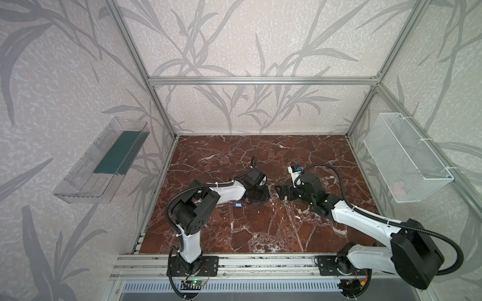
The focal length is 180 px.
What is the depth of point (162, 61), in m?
0.909
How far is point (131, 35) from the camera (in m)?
0.820
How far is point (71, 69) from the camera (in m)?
0.583
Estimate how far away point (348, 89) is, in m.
1.040
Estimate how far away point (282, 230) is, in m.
0.846
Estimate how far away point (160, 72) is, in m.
0.950
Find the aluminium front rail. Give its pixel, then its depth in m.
(126, 266), 0.764 m
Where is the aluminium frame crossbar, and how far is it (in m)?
(364, 81), 0.973 m
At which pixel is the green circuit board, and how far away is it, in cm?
(192, 282), 71.7 cm
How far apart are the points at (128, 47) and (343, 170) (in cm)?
124.0
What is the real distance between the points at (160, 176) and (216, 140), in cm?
40.3
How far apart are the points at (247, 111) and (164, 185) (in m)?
0.637
